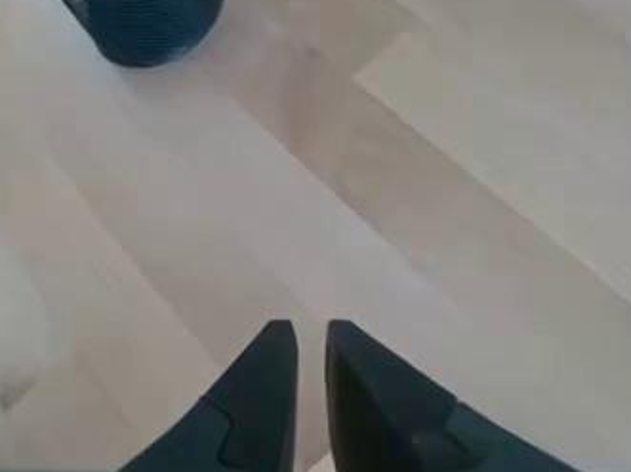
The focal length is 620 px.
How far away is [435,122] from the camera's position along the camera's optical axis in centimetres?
30.4

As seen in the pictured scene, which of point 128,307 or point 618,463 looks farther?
point 128,307

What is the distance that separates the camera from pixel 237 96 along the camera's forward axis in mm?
331

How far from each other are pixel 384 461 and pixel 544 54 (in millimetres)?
277

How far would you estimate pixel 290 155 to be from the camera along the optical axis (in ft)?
1.025

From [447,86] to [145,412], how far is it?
0.699 feet

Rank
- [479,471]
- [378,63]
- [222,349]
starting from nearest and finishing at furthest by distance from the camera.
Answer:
1. [479,471]
2. [222,349]
3. [378,63]

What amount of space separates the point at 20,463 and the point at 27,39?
10.16 inches

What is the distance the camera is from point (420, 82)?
1.026 feet

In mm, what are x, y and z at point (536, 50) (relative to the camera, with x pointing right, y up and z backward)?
(105, 89, -307)

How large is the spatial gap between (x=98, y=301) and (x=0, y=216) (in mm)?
87

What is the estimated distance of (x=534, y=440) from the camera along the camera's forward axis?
25.1cm

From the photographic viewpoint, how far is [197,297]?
0.295 m

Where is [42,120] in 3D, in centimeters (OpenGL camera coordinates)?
(-16.2, 6.8, -35.2)

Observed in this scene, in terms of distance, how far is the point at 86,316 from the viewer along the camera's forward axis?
0.993 feet

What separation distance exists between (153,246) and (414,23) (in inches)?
6.94

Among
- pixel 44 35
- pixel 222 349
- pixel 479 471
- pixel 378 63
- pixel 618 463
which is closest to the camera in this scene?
pixel 479 471

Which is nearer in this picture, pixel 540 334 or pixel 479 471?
pixel 479 471

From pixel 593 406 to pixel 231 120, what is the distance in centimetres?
21.4

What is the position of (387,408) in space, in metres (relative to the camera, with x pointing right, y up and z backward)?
(0.008, -0.020, -0.074)

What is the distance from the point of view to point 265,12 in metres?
0.346

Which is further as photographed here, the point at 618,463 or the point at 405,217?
the point at 405,217

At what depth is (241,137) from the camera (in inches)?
12.64
